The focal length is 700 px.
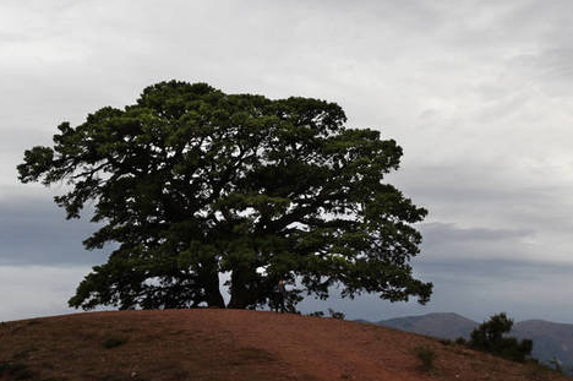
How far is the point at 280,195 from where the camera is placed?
3114 cm

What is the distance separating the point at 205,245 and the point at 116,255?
463 centimetres

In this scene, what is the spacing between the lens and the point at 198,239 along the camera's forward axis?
2983 centimetres

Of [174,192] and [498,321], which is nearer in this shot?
[498,321]

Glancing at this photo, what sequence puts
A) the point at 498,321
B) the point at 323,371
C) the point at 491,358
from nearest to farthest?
the point at 323,371
the point at 491,358
the point at 498,321

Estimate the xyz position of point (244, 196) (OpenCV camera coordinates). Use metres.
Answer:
(-1.75, 0.26, 28.95)

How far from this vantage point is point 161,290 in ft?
107

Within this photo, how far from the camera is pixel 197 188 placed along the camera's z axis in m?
31.7

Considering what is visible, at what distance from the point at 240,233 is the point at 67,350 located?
10.4 metres

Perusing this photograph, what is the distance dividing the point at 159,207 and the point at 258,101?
264 inches

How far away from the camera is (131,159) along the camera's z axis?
32040 mm

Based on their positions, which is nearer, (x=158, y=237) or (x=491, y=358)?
(x=491, y=358)

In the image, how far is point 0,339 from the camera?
22895 millimetres

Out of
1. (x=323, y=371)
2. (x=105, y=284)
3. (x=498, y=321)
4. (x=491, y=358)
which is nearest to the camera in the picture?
(x=323, y=371)

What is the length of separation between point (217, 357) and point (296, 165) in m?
14.1

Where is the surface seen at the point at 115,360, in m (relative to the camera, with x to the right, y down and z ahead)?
(-4.72, 4.70, 19.10)

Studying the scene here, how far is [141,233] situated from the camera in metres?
32.2

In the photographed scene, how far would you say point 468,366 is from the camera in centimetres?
1925

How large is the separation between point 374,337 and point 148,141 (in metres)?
13.9

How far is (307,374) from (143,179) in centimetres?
1682

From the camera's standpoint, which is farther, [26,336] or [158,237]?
[158,237]

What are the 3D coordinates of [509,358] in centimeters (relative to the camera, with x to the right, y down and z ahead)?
(764, 574, 2360)

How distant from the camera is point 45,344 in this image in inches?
844
